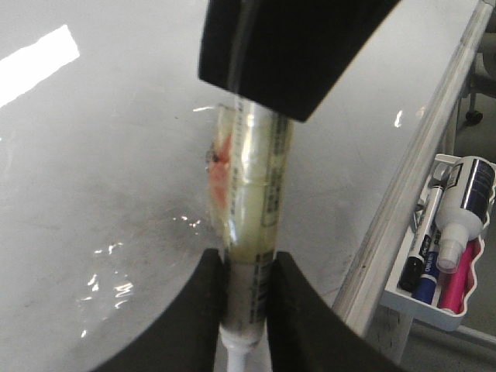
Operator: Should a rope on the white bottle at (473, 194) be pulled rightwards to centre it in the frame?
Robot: No
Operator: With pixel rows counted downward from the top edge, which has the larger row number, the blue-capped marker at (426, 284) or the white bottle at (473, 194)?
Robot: The blue-capped marker
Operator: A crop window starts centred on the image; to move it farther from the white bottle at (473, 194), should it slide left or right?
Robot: Left
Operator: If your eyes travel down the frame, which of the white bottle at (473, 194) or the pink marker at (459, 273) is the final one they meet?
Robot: The pink marker
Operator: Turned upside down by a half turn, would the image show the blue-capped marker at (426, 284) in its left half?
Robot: Yes
